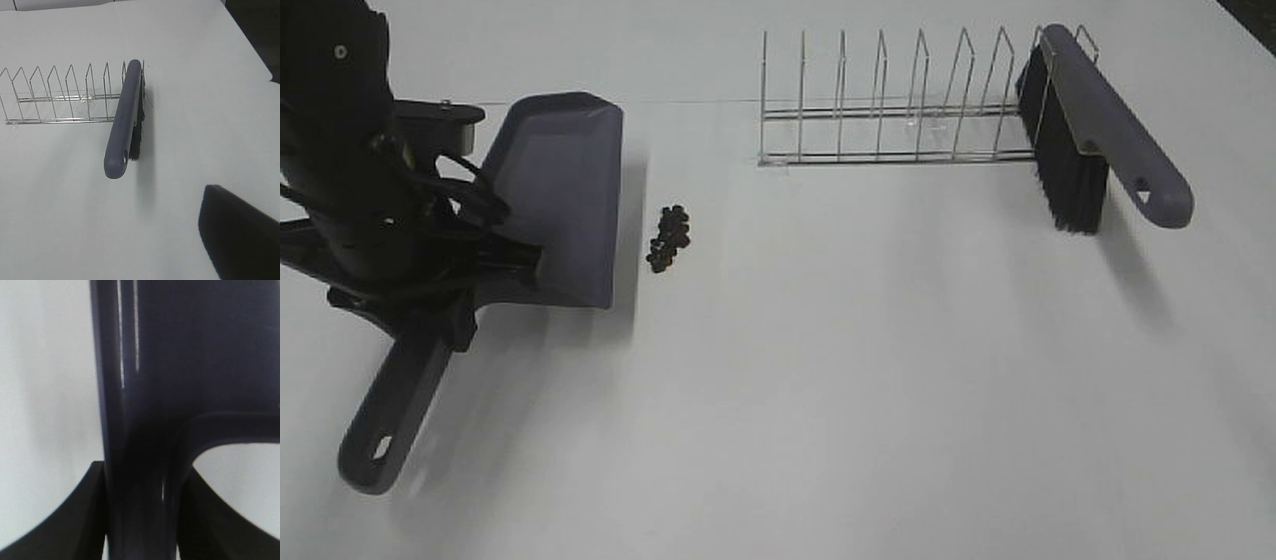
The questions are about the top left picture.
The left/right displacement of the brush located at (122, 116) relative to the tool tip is 4.2 cm to the right.
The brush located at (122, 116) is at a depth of 42.6 cm.
